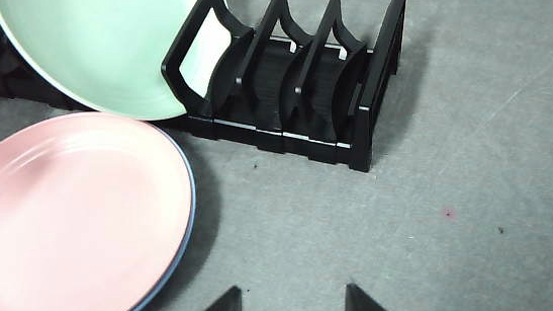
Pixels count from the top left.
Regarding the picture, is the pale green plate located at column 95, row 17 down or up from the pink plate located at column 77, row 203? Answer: Up
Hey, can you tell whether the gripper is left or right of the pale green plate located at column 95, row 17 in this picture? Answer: Right
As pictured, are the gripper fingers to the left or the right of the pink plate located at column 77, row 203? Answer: Right
